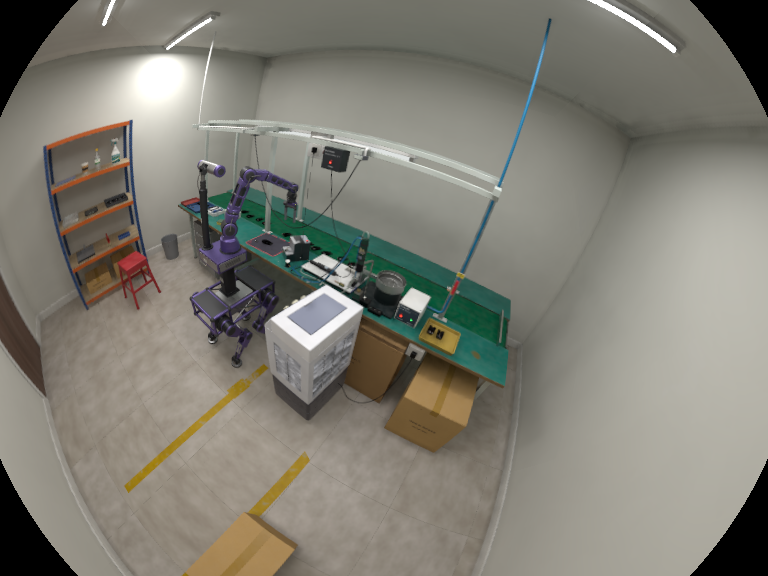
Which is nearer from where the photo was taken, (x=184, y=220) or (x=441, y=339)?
(x=441, y=339)

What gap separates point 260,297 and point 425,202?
1832 mm

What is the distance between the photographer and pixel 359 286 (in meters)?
1.710

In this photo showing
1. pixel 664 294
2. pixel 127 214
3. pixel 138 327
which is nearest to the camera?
pixel 664 294

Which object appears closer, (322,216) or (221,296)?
(221,296)

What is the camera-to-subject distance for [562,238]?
2.017 metres

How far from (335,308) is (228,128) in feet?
5.990

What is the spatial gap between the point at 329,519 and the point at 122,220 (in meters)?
3.640

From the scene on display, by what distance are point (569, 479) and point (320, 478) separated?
145.7 cm

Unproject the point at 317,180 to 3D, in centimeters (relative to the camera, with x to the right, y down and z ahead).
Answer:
(-84.6, -136.7, 295.0)

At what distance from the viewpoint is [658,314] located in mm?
733

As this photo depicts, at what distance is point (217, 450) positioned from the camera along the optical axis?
1153 mm

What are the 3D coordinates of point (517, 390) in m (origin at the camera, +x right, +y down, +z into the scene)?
(1.324, 1.017, 2.132)

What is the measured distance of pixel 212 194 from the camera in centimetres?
296.5

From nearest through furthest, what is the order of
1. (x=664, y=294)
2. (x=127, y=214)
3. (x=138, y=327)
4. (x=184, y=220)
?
(x=664, y=294) → (x=138, y=327) → (x=127, y=214) → (x=184, y=220)

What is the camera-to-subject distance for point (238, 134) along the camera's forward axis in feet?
7.286

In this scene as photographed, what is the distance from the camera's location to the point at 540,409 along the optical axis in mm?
1550

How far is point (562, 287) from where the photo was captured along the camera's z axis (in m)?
2.195

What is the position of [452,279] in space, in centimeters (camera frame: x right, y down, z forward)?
(58.8, -7.3, 211.9)

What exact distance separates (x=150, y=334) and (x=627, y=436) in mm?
3385

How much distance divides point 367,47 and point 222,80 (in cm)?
196.1

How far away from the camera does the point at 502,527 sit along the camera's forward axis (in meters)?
0.974

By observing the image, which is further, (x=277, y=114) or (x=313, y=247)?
(x=277, y=114)
